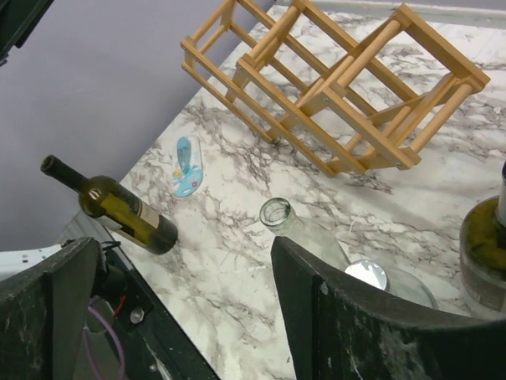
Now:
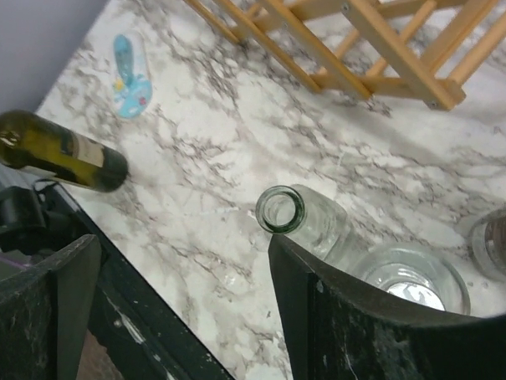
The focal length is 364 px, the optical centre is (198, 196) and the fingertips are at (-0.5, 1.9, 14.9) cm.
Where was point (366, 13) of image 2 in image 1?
[343, 107]
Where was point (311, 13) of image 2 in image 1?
[313, 111]
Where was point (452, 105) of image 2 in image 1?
[411, 165]
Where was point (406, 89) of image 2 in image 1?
[382, 158]
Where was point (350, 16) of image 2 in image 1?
[334, 110]
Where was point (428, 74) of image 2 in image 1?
[392, 145]
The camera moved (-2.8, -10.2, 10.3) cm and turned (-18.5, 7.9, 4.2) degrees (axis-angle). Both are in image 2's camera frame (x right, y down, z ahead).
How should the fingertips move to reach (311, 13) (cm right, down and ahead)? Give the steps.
Same point in image 1: (313, 111)
Lens distortion: small
Corrected for the turn = (313, 111) rotated by (18.5, -7.9, -4.2) degrees = (260, -30)
Disparity in x = 260 − 311 = -51 px
Pixels from centre = 260 − 198 = 62 px
Depth = (focal length × move right − pixels from centre × move ahead) / disparity = (364 × (-2.8) − 62 × 10.3) / (-51) = (-1019.2 − 638.6) / (-51) = -1657.8 / (-51) = 32.5 cm
Right of the camera ≈ 10.2 cm
Down from the camera ≈ -16.5 cm
From the fingertips = (right, down, depth) − fingertips = (10.2, -16.5, 32.5) − (-0.5, 1.9, 14.9) = (10.7, -18.4, 17.6) cm
Between the fingers? no
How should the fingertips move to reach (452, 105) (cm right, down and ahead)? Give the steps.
Same point in image 1: (411, 165)
Lens distortion: small
Corrected for the turn = (411, 165) rotated by (18.5, -7.9, -4.2) degrees = (356, 31)
Disparity in x = 356 − 452 = -96 px
Pixels from centre = 356 − 198 = 158 px
Depth = (focal length × move right − pixels from centre × move ahead) / disparity = (364 × (-2.8) − 158 × 10.3) / (-96) = (-1019.2 − 1627.4) / (-96) = -2646.6 / (-96) = 27.6 cm
Right of the camera ≈ 19.5 cm
Down from the camera ≈ -7.0 cm
From the fingertips = (right, down, depth) − fingertips = (19.5, -7.0, 27.6) − (-0.5, 1.9, 14.9) = (20.0, -8.9, 12.7) cm
Between the fingers? no
